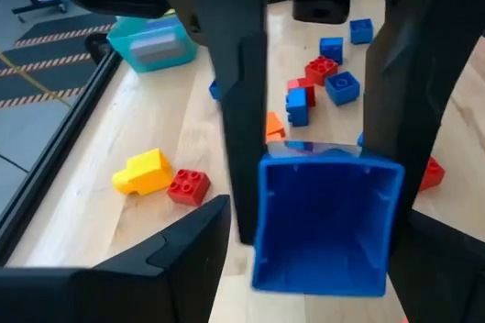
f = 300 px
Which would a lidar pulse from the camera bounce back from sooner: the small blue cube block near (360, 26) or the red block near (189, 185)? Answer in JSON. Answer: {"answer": "the red block"}
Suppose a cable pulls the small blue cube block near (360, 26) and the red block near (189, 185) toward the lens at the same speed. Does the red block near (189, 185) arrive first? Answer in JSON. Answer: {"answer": "yes"}
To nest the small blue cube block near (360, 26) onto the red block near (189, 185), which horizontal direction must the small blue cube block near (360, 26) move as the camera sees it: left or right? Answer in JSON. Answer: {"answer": "left"}
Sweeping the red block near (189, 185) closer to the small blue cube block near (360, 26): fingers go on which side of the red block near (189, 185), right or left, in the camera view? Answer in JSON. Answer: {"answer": "left"}
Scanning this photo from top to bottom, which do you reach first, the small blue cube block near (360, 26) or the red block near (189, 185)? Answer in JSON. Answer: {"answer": "the small blue cube block"}
